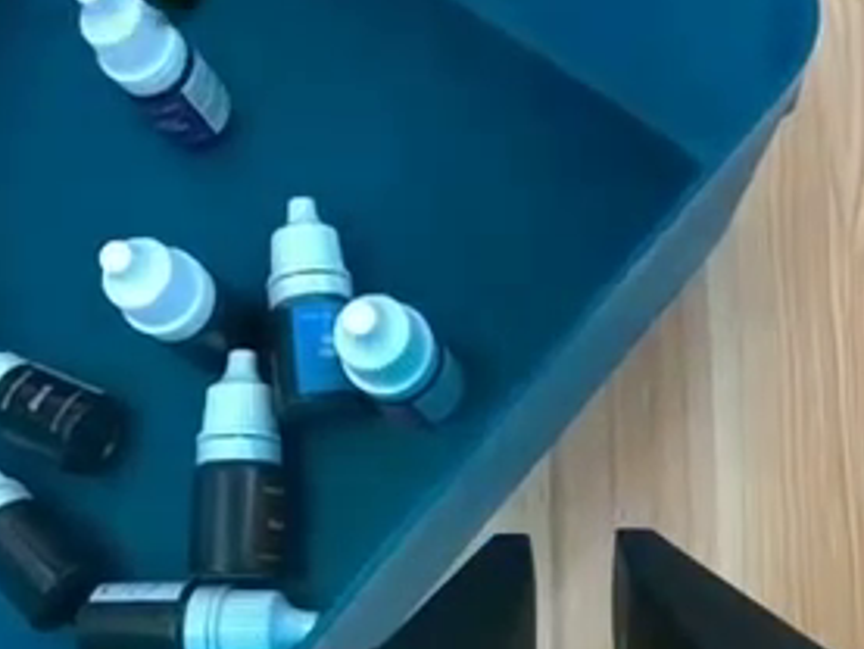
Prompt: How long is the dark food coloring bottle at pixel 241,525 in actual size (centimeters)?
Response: roughly 4.8 cm

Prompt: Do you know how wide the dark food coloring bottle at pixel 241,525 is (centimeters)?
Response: roughly 1.7 cm

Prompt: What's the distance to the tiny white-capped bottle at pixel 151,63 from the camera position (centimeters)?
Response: roughly 21.1 cm

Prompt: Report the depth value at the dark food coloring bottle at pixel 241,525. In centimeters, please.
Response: roughly 20.0 cm

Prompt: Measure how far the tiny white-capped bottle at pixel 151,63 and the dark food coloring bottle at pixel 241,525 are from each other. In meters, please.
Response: roughly 0.098 m

